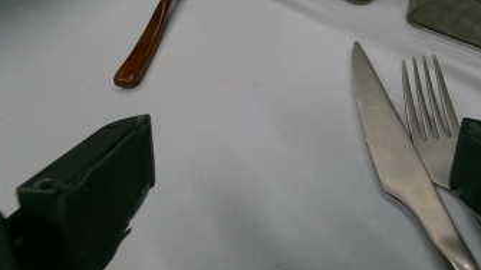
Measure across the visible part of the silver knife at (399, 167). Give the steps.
Real span ≈ 2.0 cm
Edge pixels: (379, 178), (418, 157)
Span in pixels = √((418 - 379)² + (178 - 157)²) = 44 px
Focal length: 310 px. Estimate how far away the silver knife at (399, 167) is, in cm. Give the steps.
Depth = focal length × real span / span in pixels = 310 × 2.0 / 44 = 14.1 cm
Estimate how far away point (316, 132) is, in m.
0.160
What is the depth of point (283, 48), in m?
0.206
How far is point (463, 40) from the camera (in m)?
0.185
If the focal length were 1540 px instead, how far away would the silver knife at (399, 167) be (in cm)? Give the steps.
Depth = focal length × real span / span in pixels = 1540 × 2.0 / 44 = 70.0 cm
